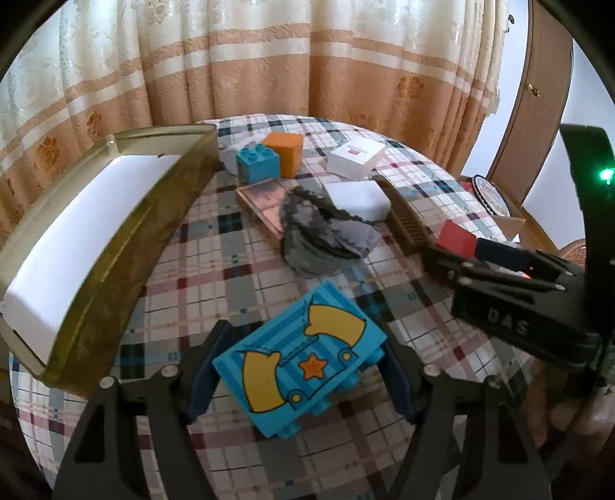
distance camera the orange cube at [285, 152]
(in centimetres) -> 21.4 cm
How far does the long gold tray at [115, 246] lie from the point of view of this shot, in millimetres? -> 111 mm
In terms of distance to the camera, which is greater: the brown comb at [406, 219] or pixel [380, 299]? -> The brown comb at [406, 219]
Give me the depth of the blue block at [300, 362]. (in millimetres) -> 83 mm
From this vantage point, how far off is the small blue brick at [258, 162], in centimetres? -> 19.0 cm
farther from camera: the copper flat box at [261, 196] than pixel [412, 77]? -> No
